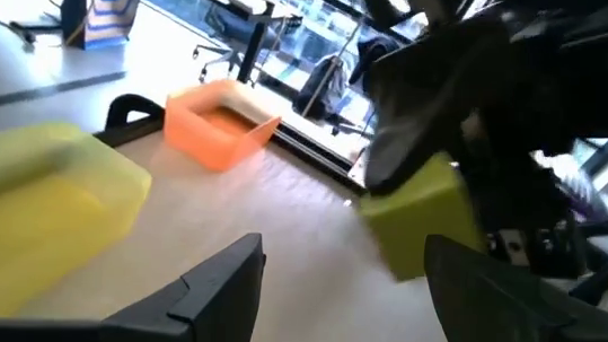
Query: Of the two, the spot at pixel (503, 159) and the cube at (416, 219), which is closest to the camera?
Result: the cube at (416, 219)
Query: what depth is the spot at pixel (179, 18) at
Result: about 323.3 cm
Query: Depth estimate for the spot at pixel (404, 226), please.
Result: about 11.7 cm
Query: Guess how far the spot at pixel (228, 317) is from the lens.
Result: about 7.4 cm
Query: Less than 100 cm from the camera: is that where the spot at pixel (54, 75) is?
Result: no
